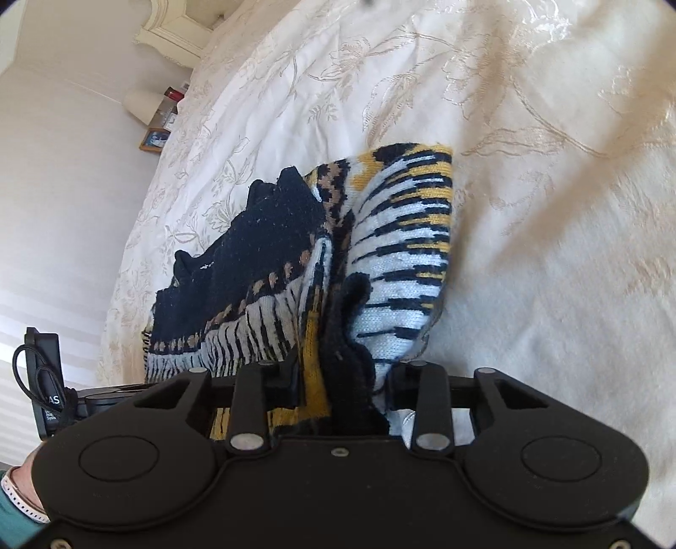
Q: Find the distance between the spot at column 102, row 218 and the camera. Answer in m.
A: 1.298
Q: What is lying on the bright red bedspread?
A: The bedspread is cream rather than bright red, and a knitted piece of fabric is lying on it.
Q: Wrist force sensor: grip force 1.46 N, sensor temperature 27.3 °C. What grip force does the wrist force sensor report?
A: The sensor reports a grip force of 1.46 N.
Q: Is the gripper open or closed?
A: The gripper is open, with its two jaws apart and fabric between them.
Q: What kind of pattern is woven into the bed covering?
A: The bed covering has a floral pattern with leaves and curving stems.
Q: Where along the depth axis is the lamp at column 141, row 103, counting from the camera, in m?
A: 1.367
